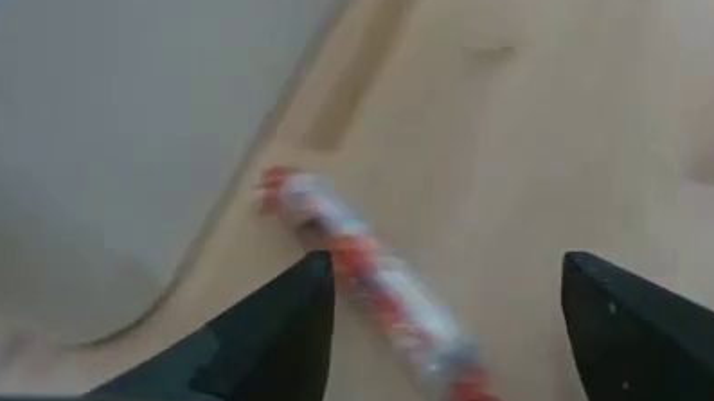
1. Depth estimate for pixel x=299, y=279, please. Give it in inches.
Around 3.7 inches
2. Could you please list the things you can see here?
Red and white wrapped stick, grey rounded-corner object, pale wooden surface, dark gripper fingers.
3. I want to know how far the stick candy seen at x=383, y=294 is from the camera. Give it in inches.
Around 5.0 inches
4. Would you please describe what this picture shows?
A blurry close-up shows a thin red and white wrapped stick on a pale wooden surface, beside a smooth grey object with a rounded corner, with two dark gripper fingers at the bottom.
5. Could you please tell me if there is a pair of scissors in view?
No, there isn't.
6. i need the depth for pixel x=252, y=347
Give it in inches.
Around 2.8 inches
